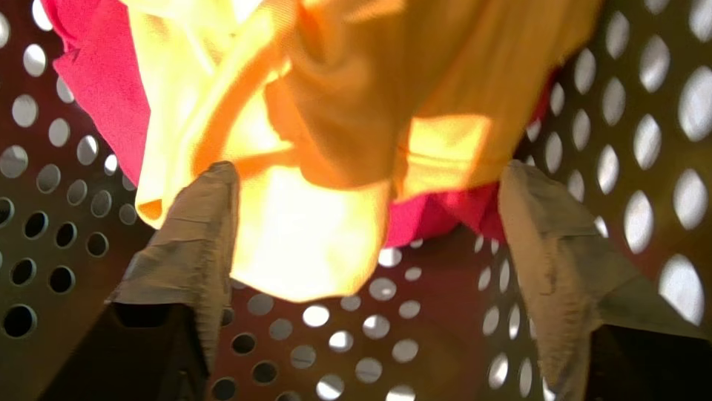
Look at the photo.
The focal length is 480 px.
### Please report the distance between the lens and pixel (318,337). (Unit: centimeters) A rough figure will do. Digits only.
27

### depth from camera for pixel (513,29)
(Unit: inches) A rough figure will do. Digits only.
7

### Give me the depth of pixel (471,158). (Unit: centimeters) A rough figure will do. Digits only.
20

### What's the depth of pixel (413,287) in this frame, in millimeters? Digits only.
287

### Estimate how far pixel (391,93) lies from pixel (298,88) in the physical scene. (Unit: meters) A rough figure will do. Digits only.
0.03

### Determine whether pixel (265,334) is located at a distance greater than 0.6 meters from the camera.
no

